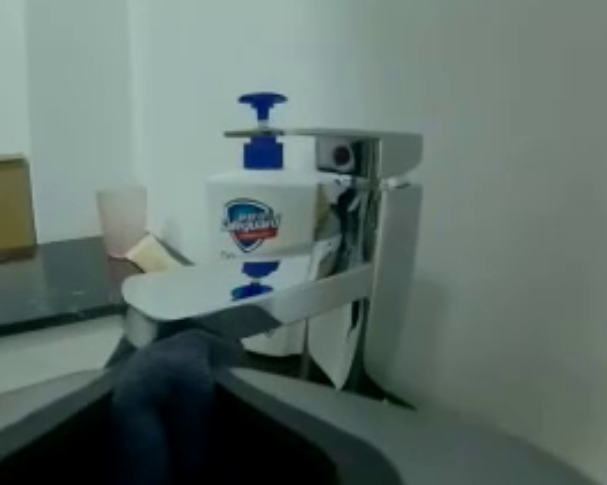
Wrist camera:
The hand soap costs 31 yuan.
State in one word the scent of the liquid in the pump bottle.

Unknown

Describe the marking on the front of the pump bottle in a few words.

a blue and red shield logo

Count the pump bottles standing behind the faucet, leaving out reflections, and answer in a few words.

one pump bottle

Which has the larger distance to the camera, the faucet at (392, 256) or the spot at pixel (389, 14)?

The spot at pixel (389, 14).

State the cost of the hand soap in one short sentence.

The hand soap costs 31 yuan.

